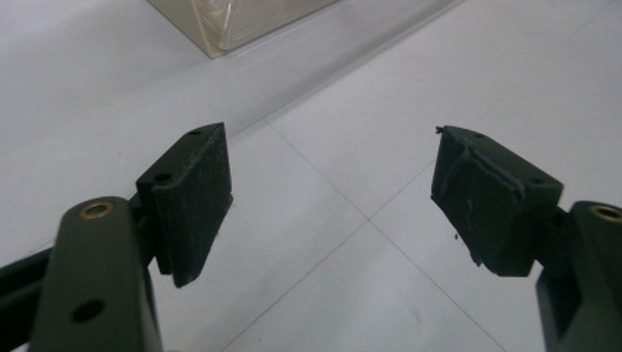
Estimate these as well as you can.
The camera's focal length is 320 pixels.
Of the spot at pixel (229, 65) and the spot at pixel (578, 35), nearest the camera position is the spot at pixel (229, 65).
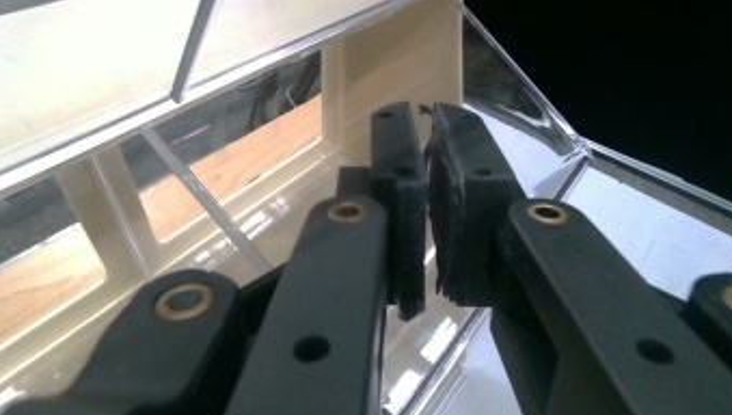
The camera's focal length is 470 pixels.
Of the spot at pixel (495, 392) and the spot at pixel (122, 279), nearest the camera position is the spot at pixel (122, 279).
